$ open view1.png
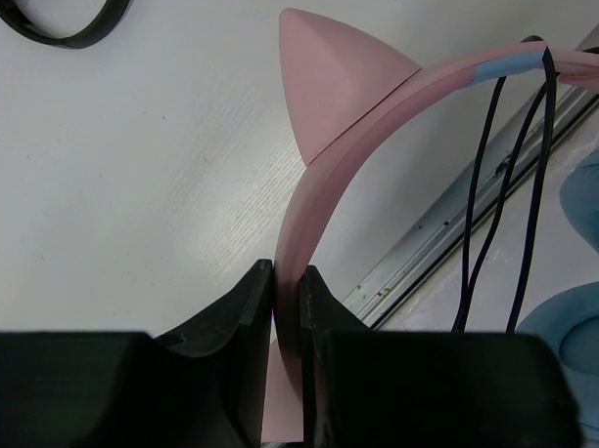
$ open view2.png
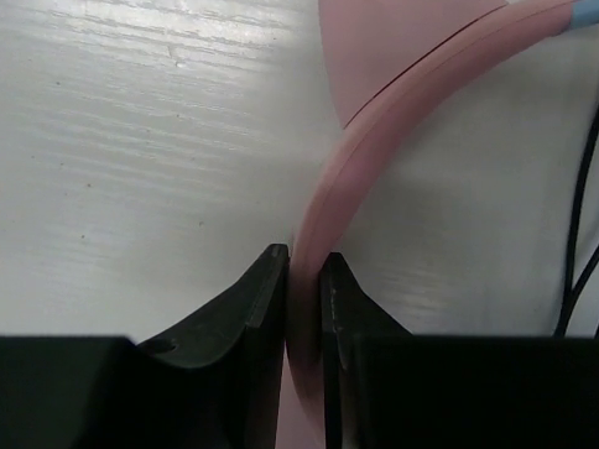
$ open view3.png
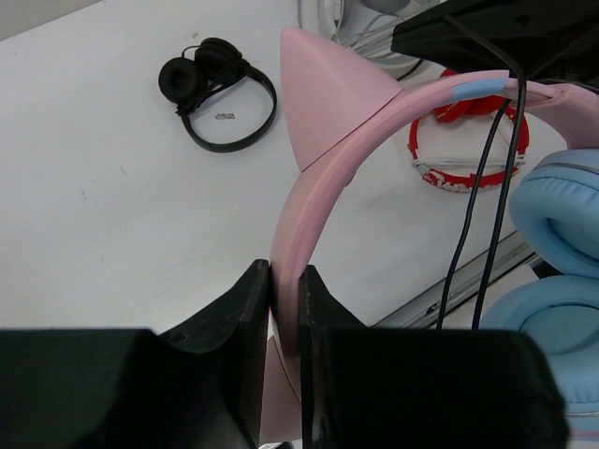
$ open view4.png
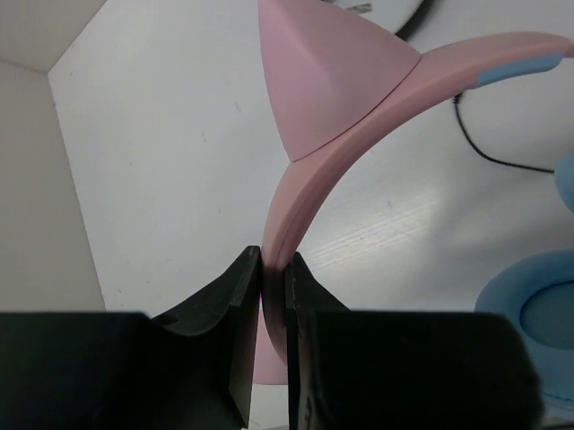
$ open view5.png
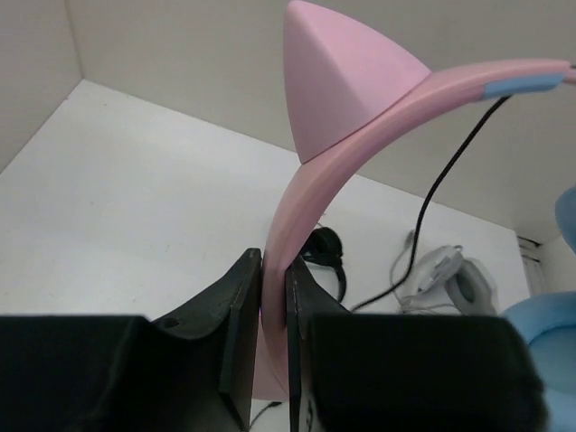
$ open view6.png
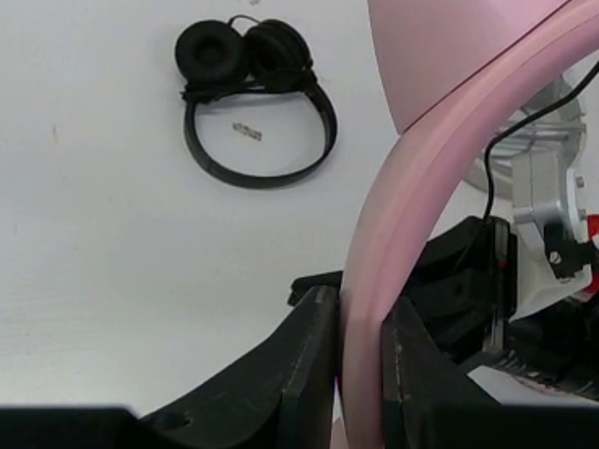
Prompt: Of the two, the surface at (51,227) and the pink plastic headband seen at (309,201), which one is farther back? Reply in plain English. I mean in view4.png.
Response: The surface at (51,227) is the more distant one.

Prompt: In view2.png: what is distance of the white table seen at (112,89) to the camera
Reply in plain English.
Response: The depth is 14.8cm.

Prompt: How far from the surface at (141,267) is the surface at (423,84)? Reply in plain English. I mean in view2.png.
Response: Best guess: 10.9cm.

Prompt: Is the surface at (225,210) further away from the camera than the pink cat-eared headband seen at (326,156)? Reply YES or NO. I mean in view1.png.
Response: YES.

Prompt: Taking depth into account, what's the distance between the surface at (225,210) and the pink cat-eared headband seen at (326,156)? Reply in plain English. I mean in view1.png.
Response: They're about 26.0cm apart.

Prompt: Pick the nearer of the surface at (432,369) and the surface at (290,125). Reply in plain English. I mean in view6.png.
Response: That's the surface at (432,369).

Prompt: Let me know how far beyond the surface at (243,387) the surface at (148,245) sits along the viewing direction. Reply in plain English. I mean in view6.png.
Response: Around 49.0cm, I think.

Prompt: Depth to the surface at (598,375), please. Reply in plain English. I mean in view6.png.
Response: About 34.2cm.

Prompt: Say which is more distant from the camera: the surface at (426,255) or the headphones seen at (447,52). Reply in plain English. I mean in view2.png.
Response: I think the surface at (426,255).

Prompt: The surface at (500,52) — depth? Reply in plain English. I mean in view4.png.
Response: 8.9cm from the camera.

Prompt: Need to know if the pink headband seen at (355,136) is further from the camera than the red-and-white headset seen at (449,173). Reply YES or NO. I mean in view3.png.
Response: NO.

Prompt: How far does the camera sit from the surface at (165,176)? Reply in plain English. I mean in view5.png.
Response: That's 68.4cm.

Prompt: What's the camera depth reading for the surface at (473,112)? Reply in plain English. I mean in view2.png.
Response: 14.7cm from the camera.

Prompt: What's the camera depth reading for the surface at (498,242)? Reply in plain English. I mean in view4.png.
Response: I'd say 30.0cm.

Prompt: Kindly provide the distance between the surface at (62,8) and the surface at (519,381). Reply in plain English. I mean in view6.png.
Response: approx 57.7cm

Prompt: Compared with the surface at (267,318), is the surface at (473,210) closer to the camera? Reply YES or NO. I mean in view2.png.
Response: NO.

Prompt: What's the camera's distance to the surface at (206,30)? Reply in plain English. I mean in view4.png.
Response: Its depth is about 46.7cm.

